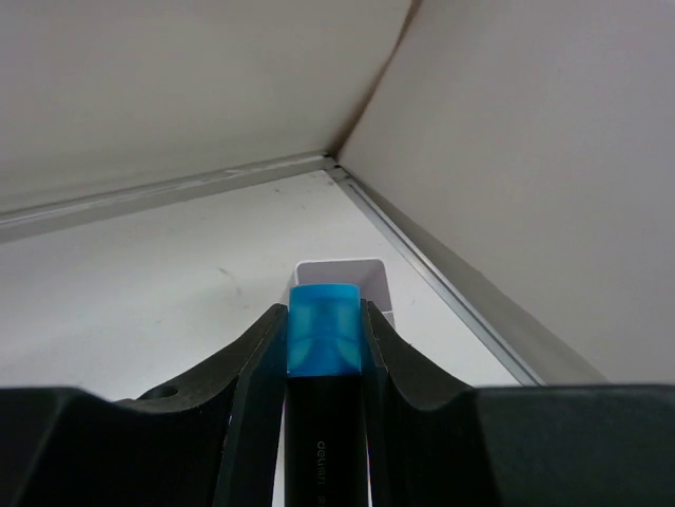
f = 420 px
sensor-to-spot at pixel (x=417, y=214) distance	692 mm.
sensor-to-spot at pixel (x=485, y=217) distance	624 mm.
sensor-to-spot at pixel (x=385, y=248) distance	634 mm.
